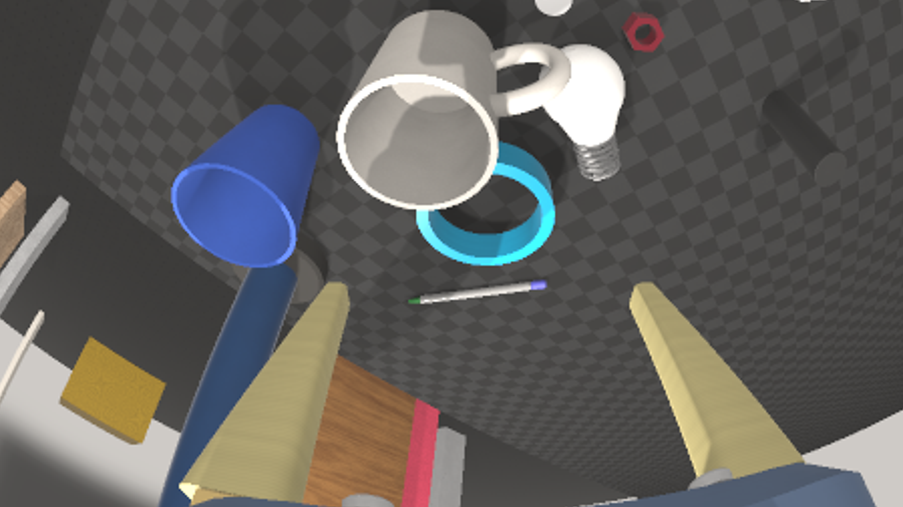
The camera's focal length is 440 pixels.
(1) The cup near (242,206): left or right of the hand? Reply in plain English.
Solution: The cup near (242,206) lies to the gripper's left.
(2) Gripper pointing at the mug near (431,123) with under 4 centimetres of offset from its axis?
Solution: yes
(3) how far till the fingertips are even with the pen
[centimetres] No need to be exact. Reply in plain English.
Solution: Projected onto the approach axis, the distance from the fingertips to the pen comes to 22 centimetres.
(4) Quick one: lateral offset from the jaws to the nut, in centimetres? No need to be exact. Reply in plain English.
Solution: To be in line with the nut, the fingertips should slide 10 centimetres to the right.
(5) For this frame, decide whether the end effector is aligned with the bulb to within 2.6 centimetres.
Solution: no
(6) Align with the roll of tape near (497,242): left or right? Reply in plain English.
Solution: In this image, the roll of tape sits on the gripper's right.
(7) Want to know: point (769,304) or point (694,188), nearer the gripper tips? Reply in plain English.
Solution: Comparing distances from the fingertips to point (769,304) and to point (694,188), the shorter one belongs to point (694,188).
